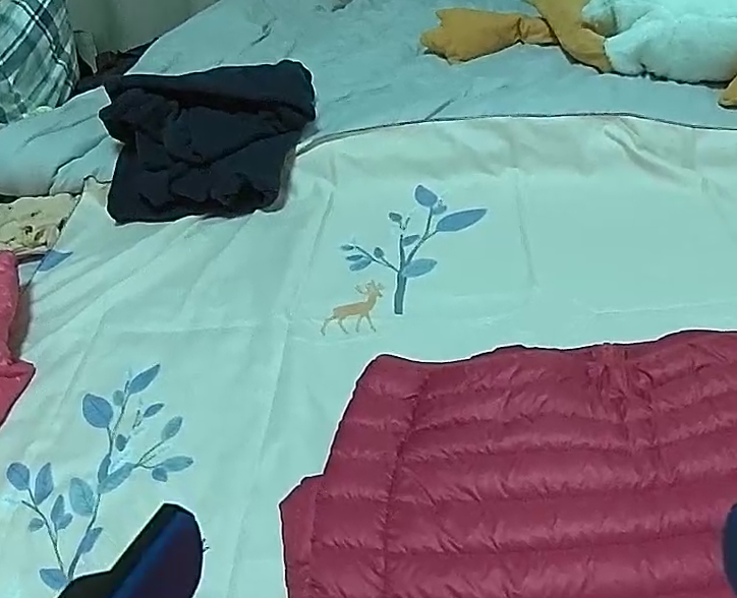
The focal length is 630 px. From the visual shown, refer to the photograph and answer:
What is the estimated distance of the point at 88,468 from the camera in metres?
0.54

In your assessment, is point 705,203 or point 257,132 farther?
point 257,132

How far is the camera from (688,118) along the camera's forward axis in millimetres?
752

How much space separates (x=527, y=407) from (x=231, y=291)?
404 millimetres

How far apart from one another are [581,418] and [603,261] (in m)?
0.29

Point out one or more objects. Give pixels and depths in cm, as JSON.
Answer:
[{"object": "pale deer-print bedsheet", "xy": [576, 237], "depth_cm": 67.7}]

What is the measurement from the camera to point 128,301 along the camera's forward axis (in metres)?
0.72

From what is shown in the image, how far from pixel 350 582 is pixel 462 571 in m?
0.07

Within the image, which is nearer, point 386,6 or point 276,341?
point 276,341

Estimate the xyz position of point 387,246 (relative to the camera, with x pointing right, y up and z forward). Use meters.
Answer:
(0.021, 0.060, 0.724)

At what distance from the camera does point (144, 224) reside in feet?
2.78

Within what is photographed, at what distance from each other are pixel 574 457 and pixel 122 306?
22.06 inches

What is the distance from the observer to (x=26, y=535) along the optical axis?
484 mm

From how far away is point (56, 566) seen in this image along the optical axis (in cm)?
45.5

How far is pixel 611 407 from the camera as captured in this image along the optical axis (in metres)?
0.40

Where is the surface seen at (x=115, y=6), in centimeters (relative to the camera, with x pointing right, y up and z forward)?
(-69.8, 77.2, 145.1)

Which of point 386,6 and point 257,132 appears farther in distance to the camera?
point 386,6

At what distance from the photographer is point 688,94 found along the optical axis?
0.82m
